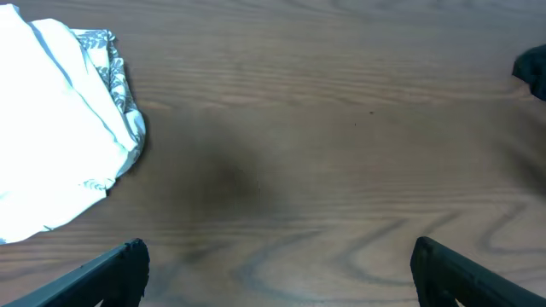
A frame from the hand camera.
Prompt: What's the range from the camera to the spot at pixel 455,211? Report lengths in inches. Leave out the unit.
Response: 14.4

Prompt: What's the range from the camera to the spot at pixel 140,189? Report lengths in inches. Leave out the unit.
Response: 12.3

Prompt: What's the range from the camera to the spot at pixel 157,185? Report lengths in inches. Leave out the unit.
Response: 12.5

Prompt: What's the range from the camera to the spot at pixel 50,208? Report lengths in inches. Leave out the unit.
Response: 10.1

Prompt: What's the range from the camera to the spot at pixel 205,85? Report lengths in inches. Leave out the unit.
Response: 15.5

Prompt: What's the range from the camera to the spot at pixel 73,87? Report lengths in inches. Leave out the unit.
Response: 11.2

